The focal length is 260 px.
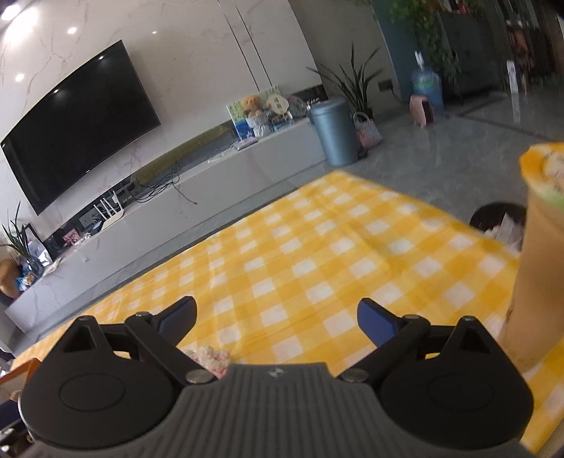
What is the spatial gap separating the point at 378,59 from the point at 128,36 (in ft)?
6.291

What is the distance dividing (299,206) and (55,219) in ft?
6.594

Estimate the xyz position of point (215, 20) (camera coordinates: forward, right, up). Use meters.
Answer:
(1.283, -0.421, 1.450)

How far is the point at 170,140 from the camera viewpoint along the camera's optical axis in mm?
1590

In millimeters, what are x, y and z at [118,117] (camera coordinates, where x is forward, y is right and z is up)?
(1311, -999, 755)

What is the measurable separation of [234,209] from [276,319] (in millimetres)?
1363

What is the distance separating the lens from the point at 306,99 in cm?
174.0

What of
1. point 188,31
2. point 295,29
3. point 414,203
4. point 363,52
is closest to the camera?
point 414,203

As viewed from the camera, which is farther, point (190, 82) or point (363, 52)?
point (363, 52)

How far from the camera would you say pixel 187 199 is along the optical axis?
1.563 m

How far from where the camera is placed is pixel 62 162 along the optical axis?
1276 millimetres

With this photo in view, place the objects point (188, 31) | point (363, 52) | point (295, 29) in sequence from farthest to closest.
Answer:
point (363, 52)
point (295, 29)
point (188, 31)

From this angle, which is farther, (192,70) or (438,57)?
(438,57)

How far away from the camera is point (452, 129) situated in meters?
1.476

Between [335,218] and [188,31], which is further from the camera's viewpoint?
[188,31]

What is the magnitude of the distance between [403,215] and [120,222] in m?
1.625

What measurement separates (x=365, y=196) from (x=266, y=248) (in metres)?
0.194

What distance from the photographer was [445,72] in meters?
1.693

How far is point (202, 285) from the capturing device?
415 millimetres

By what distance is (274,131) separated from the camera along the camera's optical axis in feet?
5.322

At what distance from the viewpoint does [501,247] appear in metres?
0.245

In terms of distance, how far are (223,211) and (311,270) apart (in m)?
1.369

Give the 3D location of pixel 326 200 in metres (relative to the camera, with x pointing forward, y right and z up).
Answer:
(0.480, 0.089, 0.069)
